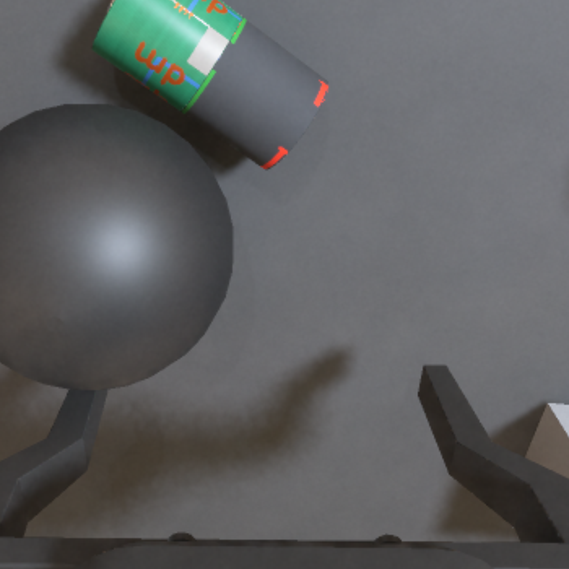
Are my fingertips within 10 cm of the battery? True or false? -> True.
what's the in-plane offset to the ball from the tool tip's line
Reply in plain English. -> It needs 3.6 cm to the left and 5.4 cm up.
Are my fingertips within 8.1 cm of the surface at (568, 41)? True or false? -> False.
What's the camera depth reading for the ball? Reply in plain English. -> That's 11.8 cm.
